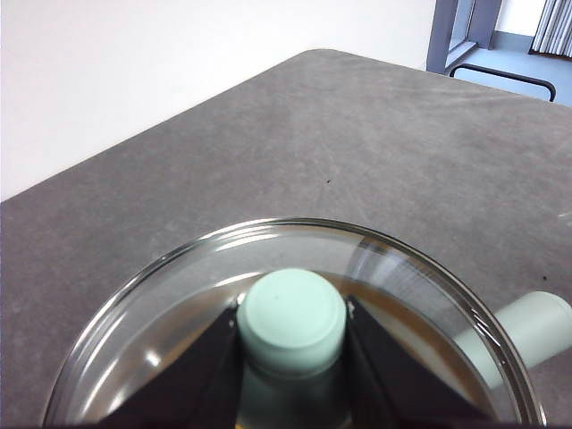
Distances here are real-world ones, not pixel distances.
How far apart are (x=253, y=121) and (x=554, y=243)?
422 mm

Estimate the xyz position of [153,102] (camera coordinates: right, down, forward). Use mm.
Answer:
(-205, -166, 599)

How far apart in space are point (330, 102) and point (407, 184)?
23.6cm

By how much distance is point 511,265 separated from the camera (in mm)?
390

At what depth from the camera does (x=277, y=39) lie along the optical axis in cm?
75.1

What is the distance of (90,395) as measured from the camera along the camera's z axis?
0.483 feet

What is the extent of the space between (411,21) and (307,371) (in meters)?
1.244

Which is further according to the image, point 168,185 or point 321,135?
point 321,135

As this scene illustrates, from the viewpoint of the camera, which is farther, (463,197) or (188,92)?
(188,92)

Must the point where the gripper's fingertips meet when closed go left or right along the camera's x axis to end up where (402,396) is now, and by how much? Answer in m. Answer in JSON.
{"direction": "right", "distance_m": 0.019}

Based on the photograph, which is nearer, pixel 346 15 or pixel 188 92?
pixel 188 92

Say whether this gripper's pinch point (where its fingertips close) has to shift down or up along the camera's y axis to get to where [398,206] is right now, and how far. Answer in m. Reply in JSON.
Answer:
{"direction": "up", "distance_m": 0.040}

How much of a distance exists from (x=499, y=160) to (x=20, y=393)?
0.557 metres

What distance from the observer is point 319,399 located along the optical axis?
4.33 inches

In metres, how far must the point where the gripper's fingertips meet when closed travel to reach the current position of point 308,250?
0.066

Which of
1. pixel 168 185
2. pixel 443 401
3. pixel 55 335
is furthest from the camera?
pixel 168 185

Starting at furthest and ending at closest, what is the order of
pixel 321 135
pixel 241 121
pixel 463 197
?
1. pixel 241 121
2. pixel 321 135
3. pixel 463 197

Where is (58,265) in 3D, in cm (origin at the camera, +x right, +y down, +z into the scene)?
(-23.3, 5.1, 40.6)

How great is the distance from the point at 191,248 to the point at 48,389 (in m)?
0.223

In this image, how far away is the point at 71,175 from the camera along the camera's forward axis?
0.522 m

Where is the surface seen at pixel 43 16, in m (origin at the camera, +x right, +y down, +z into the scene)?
(-0.273, -0.218, 0.444)

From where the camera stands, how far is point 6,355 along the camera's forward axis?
0.332 m

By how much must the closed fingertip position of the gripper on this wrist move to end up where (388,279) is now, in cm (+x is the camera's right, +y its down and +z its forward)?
(4.0, -0.2, 5.3)

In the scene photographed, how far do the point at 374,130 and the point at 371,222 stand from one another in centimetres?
19.7

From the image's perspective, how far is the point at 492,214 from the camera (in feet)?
1.462

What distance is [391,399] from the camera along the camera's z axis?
0.075 m

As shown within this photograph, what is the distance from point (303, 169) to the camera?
523 mm
